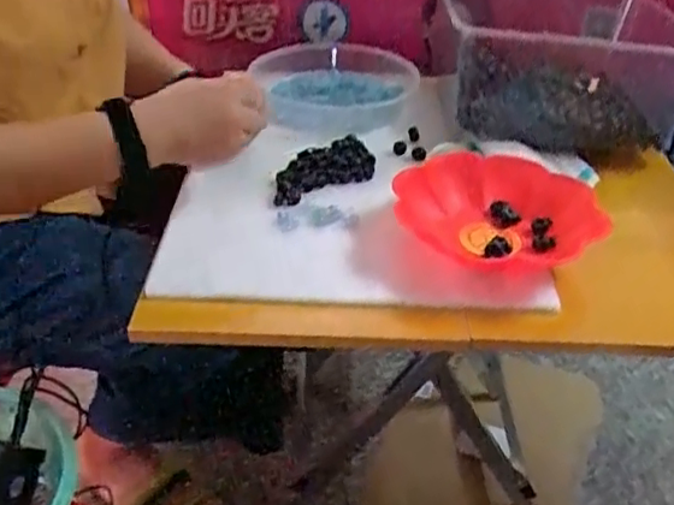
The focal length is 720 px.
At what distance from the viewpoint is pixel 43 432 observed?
682 millimetres

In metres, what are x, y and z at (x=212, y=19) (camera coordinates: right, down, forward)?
(-0.224, -0.419, 1.291)

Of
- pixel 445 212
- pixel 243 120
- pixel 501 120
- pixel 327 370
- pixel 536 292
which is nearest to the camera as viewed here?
pixel 536 292

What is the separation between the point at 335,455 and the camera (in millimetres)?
1055

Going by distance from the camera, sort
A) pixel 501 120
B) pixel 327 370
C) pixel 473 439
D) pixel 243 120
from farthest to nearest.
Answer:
pixel 473 439 > pixel 327 370 > pixel 501 120 > pixel 243 120

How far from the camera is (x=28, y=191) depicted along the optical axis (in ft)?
2.245

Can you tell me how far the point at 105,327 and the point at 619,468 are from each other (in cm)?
76.5

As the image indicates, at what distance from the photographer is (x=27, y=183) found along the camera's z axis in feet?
2.208

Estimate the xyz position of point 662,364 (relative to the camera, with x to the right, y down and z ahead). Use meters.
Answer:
(0.478, 0.165, 1.054)

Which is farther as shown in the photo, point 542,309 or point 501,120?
point 501,120

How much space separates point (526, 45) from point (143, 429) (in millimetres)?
734

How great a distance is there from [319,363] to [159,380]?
0.228 metres

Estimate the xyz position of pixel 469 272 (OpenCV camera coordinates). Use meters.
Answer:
(0.115, 0.017, 0.622)

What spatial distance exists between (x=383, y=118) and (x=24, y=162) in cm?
48.5

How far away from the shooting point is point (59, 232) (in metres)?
0.819

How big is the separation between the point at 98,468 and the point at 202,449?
0.152 metres

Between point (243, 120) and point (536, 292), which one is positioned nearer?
point (536, 292)

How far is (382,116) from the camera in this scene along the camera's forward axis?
98.2 cm

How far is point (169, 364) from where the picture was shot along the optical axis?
94.7 centimetres

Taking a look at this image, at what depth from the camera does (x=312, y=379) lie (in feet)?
3.414

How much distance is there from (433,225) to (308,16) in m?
0.710

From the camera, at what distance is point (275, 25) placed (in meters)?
1.318

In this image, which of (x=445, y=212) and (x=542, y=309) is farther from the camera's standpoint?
(x=445, y=212)
